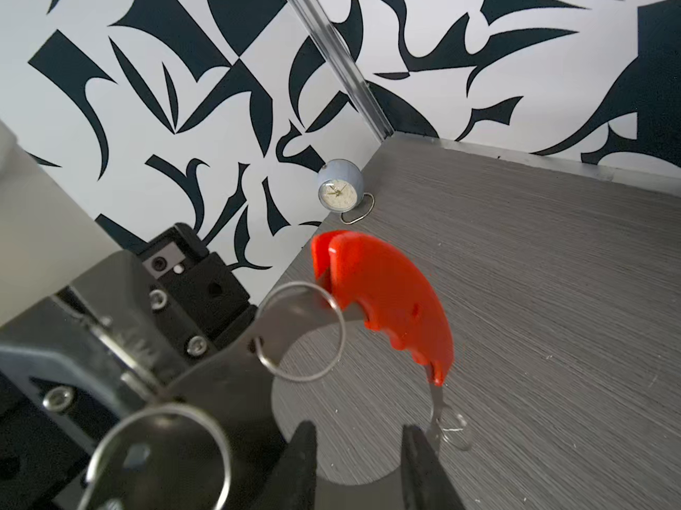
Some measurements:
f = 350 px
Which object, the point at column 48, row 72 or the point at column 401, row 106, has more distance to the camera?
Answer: The point at column 401, row 106.
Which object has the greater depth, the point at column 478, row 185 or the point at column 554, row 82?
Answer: The point at column 478, row 185.
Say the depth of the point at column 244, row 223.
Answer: 705 millimeters.
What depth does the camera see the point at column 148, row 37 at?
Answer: 528 millimeters.
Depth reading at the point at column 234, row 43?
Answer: 588 millimeters.
